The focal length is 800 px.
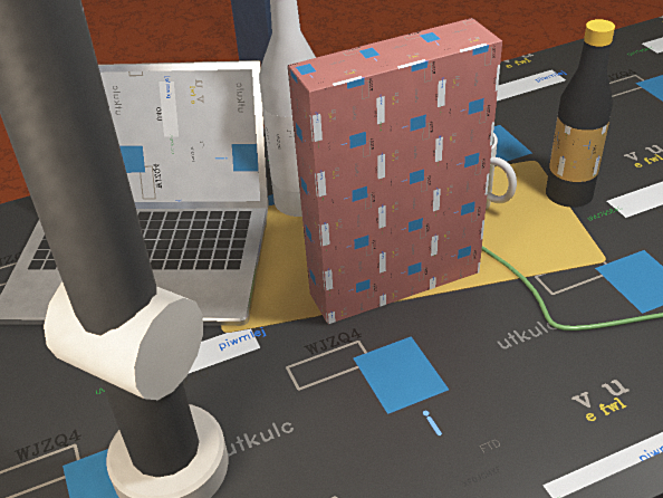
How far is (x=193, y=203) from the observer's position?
1.043 metres

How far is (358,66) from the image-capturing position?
72.6 centimetres

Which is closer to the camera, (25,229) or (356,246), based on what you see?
(356,246)

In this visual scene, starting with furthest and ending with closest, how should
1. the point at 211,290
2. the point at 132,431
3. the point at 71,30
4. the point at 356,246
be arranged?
the point at 211,290 → the point at 356,246 → the point at 132,431 → the point at 71,30

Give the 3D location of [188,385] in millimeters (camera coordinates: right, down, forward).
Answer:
(-151, 144, 836)

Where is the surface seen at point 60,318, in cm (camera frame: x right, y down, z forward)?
(-20.7, 5.3, 60.6)

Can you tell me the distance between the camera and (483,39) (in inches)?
29.58

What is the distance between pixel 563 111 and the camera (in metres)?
0.955

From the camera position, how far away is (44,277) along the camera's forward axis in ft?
3.144

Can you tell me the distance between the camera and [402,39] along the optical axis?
760 millimetres

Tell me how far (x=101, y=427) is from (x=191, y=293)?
19.2 cm

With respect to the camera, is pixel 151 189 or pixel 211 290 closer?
pixel 211 290

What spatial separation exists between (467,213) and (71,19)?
1.707 feet

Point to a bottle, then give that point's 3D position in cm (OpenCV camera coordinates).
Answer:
(583, 122), at (29.4, -14.8, 94.3)

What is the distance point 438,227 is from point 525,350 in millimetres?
160

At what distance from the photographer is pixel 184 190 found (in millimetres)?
1038

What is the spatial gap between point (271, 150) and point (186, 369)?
0.411 m

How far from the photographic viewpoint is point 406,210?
83.2cm

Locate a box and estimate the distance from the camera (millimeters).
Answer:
(394, 163), 787 millimeters
